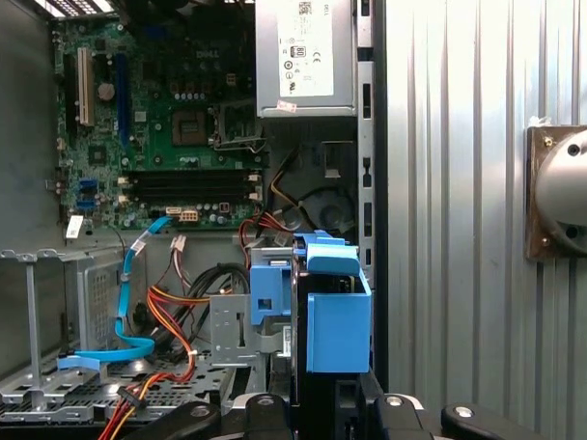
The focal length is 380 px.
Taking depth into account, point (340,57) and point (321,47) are 1.6 centimetres apart.
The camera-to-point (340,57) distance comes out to 30.4 centimetres.
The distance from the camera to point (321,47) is 30.4 centimetres.
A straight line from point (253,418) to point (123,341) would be 31.6 centimetres long.
